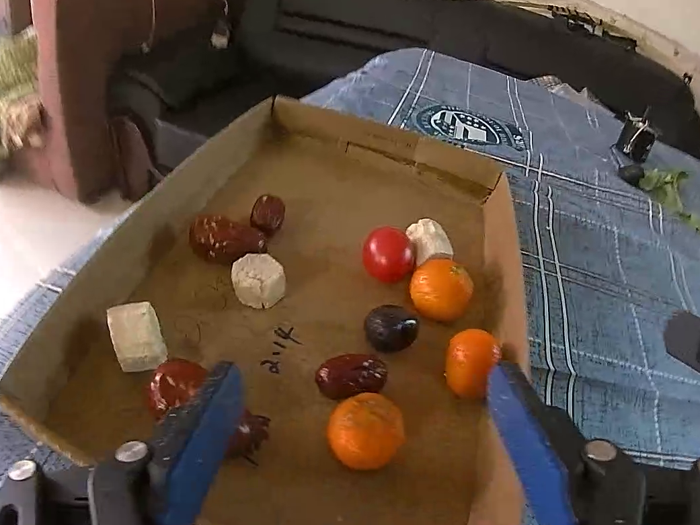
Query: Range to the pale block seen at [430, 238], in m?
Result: 0.242 meters.
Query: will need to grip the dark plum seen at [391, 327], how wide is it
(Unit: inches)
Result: 1.1 inches, roughly.
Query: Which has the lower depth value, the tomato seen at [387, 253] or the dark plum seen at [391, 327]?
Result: Closer: the dark plum
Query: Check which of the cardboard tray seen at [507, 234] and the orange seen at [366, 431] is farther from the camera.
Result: I'd go with the cardboard tray.
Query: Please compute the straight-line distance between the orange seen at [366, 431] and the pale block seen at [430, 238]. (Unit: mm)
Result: It's about 128 millimeters.
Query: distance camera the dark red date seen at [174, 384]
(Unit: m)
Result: The camera is 0.141 meters from the dark red date seen at [174, 384].
